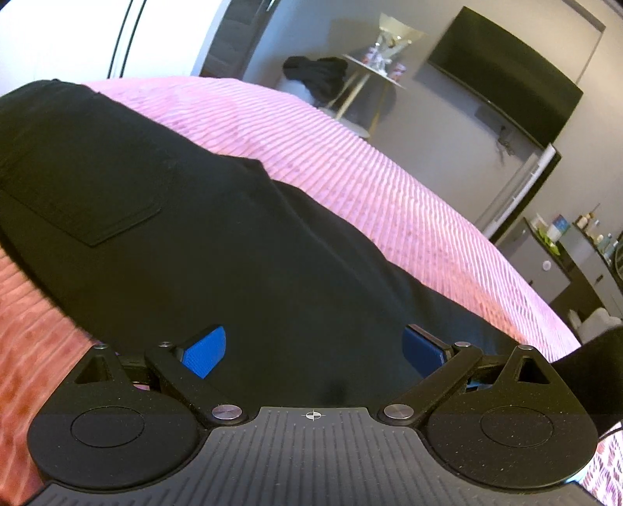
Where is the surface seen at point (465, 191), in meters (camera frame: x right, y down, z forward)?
(1.166, -0.578, 1.968)

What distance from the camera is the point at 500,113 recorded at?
1.576m

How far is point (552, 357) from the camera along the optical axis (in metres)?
0.424

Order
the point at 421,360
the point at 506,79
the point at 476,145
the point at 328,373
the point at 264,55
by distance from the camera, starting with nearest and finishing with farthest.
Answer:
the point at 421,360, the point at 328,373, the point at 506,79, the point at 476,145, the point at 264,55

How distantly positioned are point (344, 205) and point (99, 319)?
0.322 metres

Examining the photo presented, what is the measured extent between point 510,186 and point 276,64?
232.5 cm

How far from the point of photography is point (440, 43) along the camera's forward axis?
4.976ft

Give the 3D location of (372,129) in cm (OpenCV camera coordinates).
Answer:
(47.3, -109.2, 211.1)

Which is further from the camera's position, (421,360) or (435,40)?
(435,40)

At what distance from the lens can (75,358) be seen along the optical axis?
13.1 centimetres

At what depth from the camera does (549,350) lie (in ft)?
1.426

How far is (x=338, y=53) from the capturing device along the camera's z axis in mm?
2008

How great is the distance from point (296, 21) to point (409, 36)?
1.196 metres

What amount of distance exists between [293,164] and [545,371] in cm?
40.2

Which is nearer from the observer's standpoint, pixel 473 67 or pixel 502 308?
pixel 502 308

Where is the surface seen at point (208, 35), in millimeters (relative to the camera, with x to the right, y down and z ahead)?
(-574, -1278, 1155)

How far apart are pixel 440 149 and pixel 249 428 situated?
7.654ft

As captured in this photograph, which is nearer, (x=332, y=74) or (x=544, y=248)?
(x=544, y=248)

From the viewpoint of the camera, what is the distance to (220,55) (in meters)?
2.491

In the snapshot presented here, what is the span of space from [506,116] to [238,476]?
7.575ft

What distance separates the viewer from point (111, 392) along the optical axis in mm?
60

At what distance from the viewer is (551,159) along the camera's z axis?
137.7 centimetres

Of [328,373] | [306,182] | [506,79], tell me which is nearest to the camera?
[328,373]
